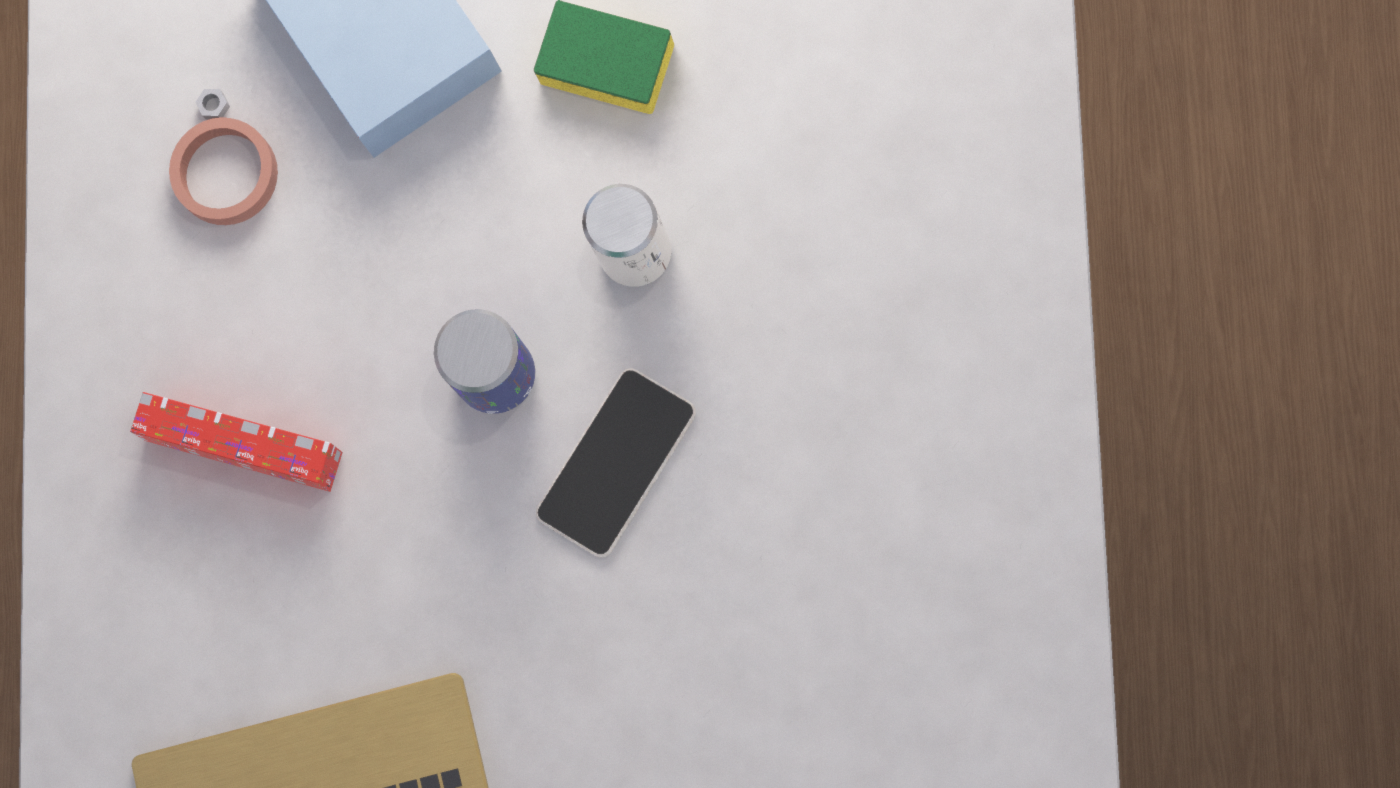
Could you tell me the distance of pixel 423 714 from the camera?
2630mm

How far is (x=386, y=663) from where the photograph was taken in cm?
265.4

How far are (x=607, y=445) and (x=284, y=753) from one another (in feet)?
1.292

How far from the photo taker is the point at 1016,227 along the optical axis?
267.3 centimetres

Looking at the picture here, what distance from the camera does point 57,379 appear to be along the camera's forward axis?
2.732 m

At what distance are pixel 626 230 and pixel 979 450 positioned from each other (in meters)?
0.369

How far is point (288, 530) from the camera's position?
8.810ft

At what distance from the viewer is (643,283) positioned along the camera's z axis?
2684 mm

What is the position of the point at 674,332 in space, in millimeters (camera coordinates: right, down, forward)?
(-23, -55, 2685)

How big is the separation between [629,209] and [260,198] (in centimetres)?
36.7

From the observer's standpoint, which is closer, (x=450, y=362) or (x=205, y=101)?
(x=450, y=362)

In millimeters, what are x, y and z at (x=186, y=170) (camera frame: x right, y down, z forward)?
(-474, -206, 2756)

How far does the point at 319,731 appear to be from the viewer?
2636 mm

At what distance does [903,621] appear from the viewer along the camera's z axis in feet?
8.587

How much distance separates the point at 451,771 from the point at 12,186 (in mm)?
1365
